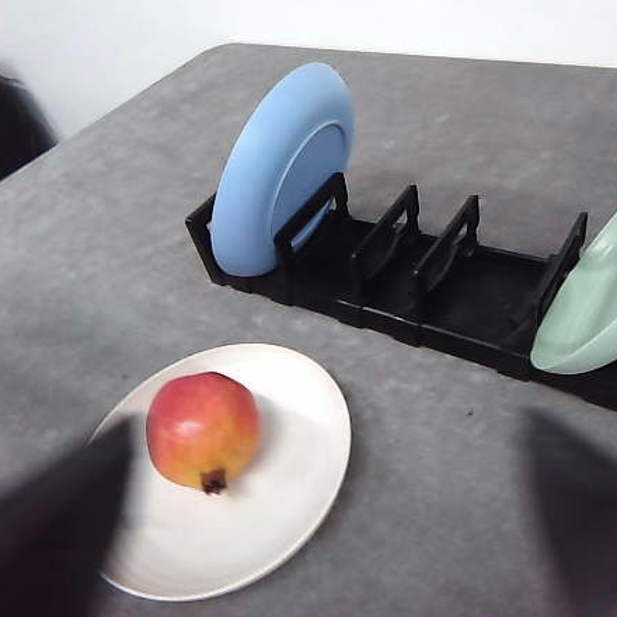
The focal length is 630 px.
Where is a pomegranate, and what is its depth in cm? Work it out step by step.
Position in the image: (202, 429)
Endpoints: (203, 372), (203, 491)
Apparent span = 491 - 372 = 119 px
True span ~ 7.8 cm
Distance = focal length * true span / apparent span = 630 * 7.8 / 119 = 41.3 cm
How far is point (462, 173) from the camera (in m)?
0.677
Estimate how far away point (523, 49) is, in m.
0.823
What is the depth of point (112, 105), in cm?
151.6
